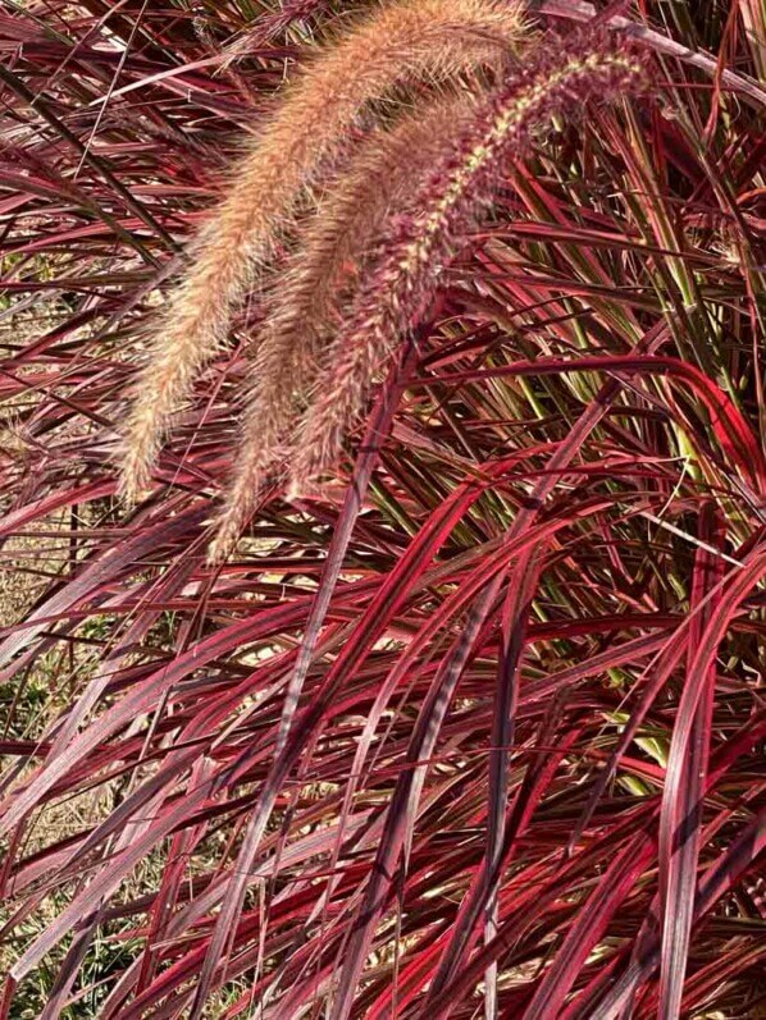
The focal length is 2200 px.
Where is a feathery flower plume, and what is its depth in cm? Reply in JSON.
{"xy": [325, 291], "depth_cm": 90.9}
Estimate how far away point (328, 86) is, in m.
0.910
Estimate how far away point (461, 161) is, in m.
0.862
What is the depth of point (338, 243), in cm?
90.7
